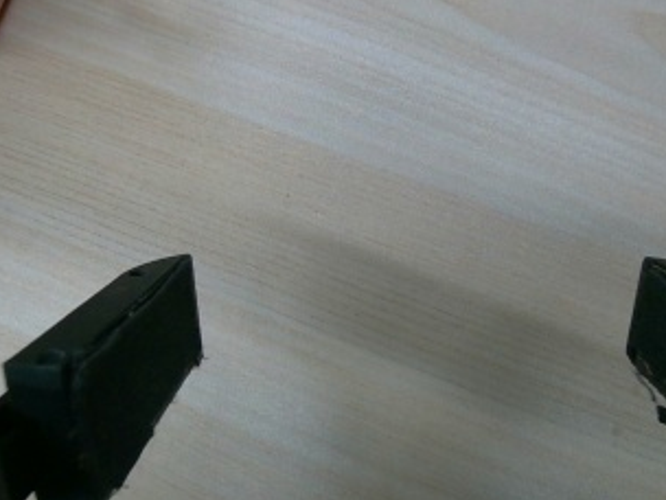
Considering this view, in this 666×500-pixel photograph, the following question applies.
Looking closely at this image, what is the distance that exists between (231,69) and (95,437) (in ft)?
0.361

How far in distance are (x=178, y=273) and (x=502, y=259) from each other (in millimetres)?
83

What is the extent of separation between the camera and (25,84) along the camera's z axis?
0.501ft

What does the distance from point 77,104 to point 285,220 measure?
0.074 metres

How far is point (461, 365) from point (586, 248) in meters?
0.046

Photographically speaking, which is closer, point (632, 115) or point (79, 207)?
point (632, 115)

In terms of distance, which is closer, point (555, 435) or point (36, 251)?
point (555, 435)

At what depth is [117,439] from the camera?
70 mm

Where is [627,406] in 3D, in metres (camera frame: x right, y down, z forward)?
(0.077, 0.041, 0.118)

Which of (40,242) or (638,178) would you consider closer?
(638,178)

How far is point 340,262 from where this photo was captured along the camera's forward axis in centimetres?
13.3

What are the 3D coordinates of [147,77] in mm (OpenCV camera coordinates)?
(-55, -52, 146)

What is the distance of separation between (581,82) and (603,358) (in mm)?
76

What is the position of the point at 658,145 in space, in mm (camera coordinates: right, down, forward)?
(89, -28, 122)

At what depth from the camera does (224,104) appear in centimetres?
14.2

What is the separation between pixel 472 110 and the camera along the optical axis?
13.1 cm

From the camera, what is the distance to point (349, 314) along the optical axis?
0.432 ft

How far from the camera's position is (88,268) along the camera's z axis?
5.69 inches

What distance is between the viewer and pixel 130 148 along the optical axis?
0.146 metres

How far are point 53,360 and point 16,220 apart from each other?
108 millimetres

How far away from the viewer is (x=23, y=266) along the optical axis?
0.485ft
